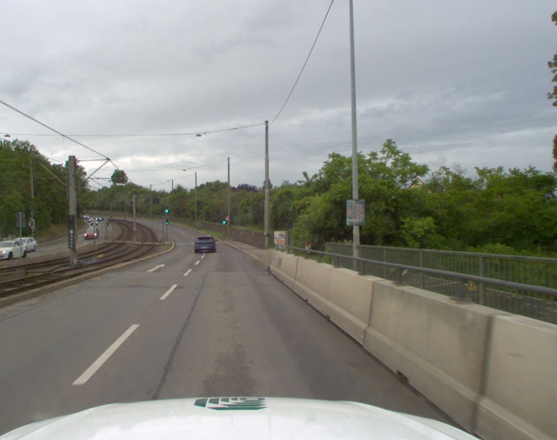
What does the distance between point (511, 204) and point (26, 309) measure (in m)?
26.4

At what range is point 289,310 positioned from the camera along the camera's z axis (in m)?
8.68

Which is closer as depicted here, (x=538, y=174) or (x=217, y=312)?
(x=217, y=312)

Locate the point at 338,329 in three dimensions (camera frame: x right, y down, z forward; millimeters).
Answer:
(918, 1755, 7108)

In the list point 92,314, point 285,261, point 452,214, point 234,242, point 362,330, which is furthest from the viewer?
point 234,242

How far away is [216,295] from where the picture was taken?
421 inches

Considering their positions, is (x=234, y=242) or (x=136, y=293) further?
(x=234, y=242)

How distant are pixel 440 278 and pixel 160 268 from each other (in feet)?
44.1

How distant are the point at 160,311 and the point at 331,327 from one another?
11.3ft

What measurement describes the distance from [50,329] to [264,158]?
106 ft

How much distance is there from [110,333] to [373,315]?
156 inches

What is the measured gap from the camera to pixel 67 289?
1159 cm

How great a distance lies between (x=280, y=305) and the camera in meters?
9.20

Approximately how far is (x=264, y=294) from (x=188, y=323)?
13.2 ft

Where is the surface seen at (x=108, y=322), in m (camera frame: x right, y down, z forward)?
(-3.01, 1.79, 7.22)

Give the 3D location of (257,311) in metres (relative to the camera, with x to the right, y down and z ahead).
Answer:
(-0.46, 1.79, 8.52)

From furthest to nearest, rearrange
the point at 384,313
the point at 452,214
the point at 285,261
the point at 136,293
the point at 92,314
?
the point at 452,214 > the point at 285,261 > the point at 136,293 > the point at 92,314 > the point at 384,313

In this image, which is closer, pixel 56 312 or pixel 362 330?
pixel 362 330

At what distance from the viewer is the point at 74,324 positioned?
7.07 meters

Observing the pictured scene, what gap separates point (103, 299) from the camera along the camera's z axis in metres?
9.91

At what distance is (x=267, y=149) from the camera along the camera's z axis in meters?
38.3

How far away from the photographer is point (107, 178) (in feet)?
81.7

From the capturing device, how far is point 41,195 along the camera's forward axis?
6135cm
